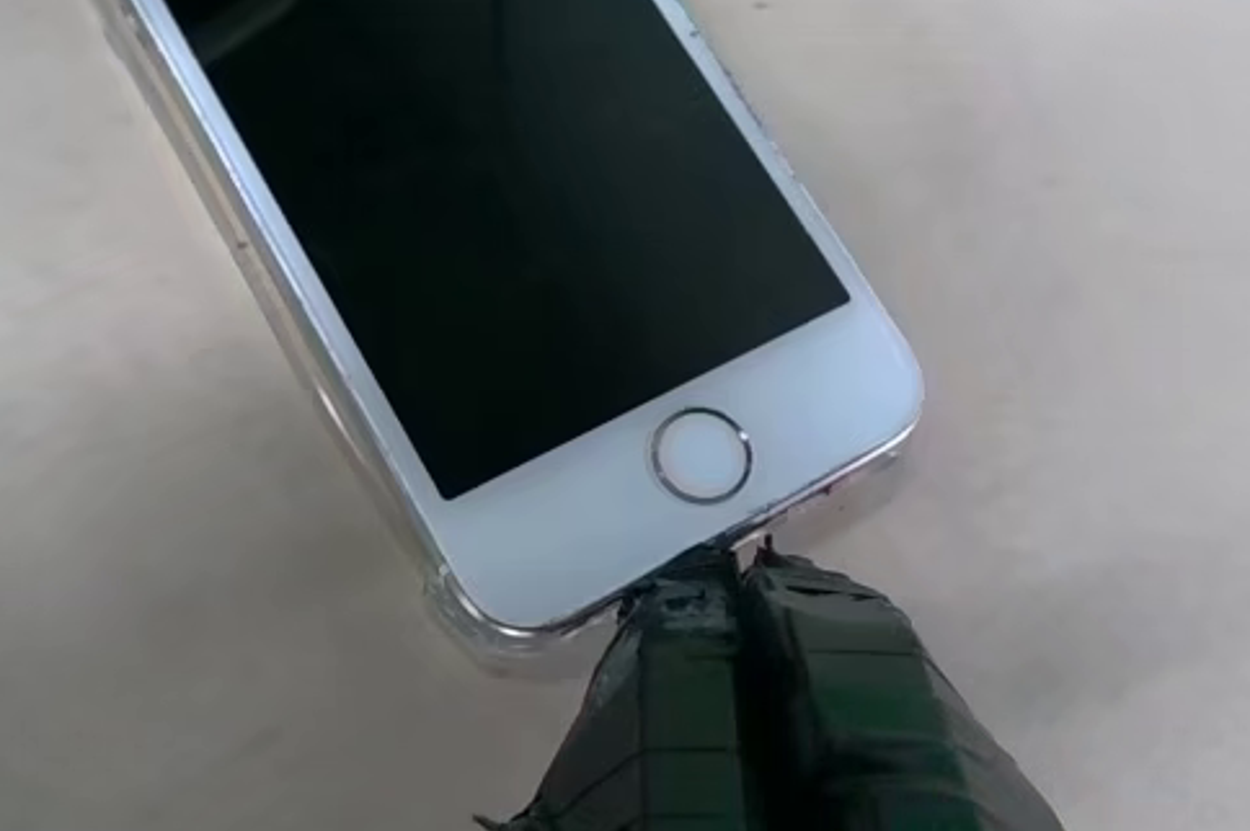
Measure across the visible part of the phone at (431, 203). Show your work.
True size ≈ 5.9 cm
Opposite edges: (271, 308), (695, 32)
Size in the image = sqrt((695 - 271)^2 + (308 - 32)^2) = 506 px
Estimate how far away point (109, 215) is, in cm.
10.9
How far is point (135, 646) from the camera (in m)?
0.10
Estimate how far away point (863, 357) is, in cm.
11.3
